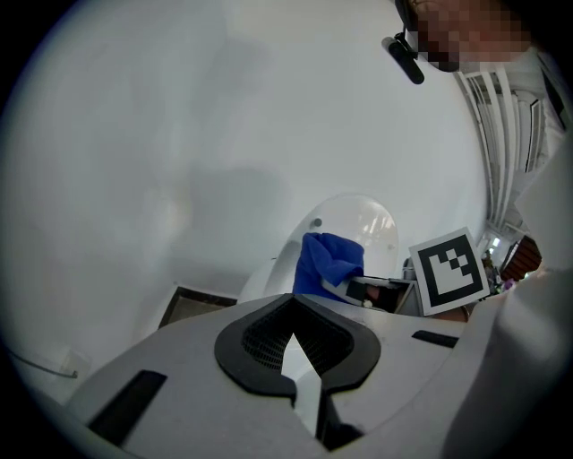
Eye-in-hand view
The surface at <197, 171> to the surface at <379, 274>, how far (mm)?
Approximately 704 millimetres.
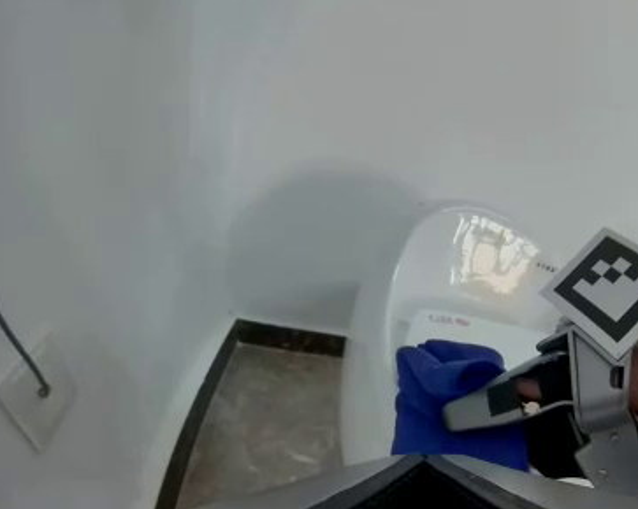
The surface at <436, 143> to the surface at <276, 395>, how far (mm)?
Approximately 808 millimetres.
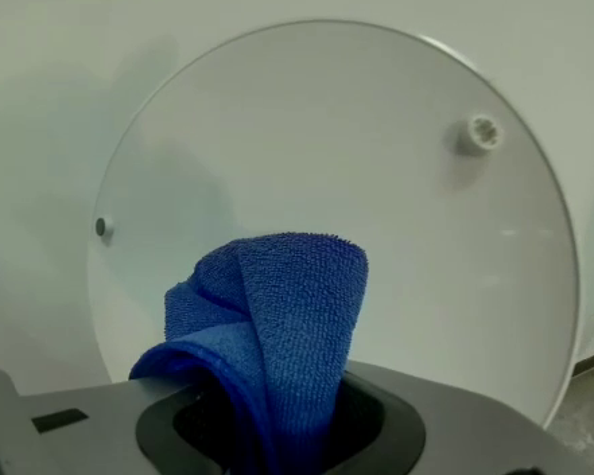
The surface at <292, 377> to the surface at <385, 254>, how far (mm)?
Approximately 77 millimetres.
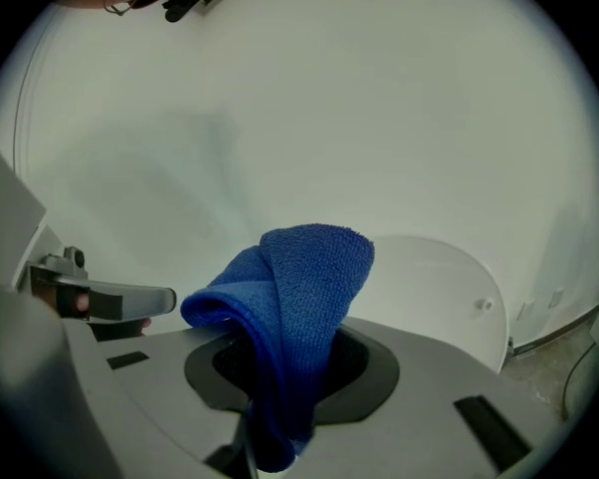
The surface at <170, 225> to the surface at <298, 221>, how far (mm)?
Approximately 457 millimetres.
